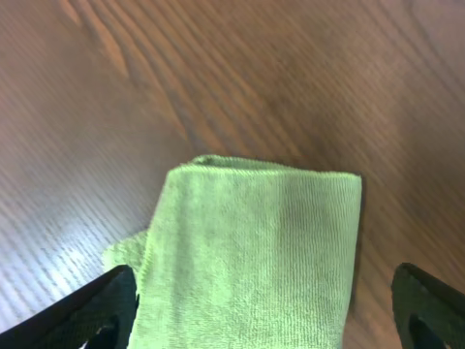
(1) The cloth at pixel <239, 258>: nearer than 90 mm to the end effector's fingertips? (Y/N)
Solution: N
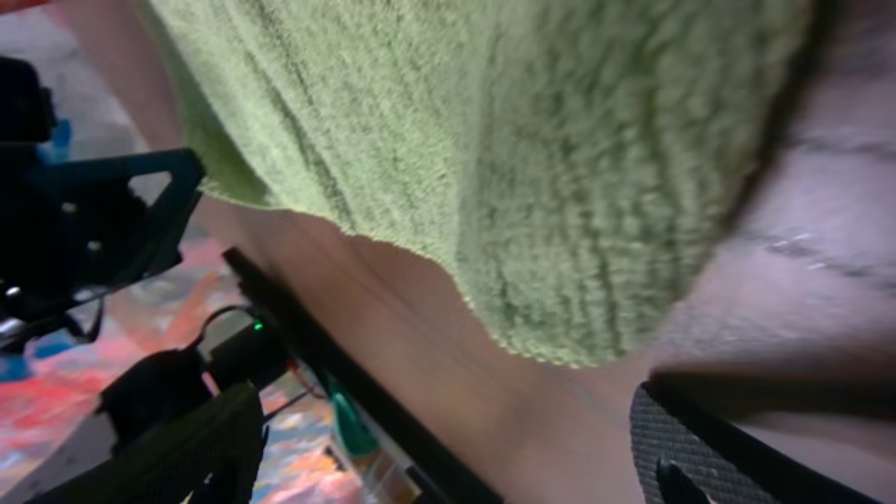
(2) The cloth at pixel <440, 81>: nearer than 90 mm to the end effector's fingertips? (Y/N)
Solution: Y
